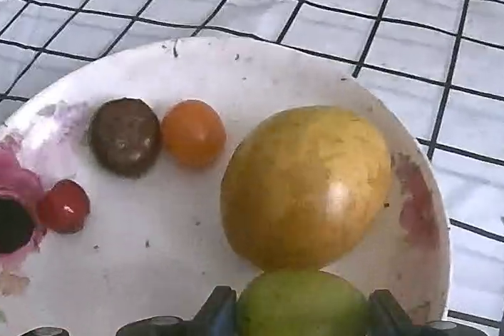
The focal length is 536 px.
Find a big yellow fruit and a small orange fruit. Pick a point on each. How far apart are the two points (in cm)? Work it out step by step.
Big yellow fruit: pixel (305, 189), depth: about 17.1 cm
Small orange fruit: pixel (193, 133), depth: about 21.9 cm
Gap across the image: about 5.1 cm
Depth gap = 21.9 - 17.1 = 4.8 cm
Straight-line distance = sqrt(gap across the image^2 + depth gap^2) = sqrt(5.1^2 + 4.8^2) = 7.0 cm
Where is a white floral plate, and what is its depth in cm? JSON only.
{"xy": [166, 268], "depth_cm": 20.5}
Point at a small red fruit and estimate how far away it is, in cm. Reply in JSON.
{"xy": [64, 206], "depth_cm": 20.5}
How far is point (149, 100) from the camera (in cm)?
24.3
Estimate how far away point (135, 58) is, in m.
0.239
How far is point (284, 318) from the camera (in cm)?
12.5
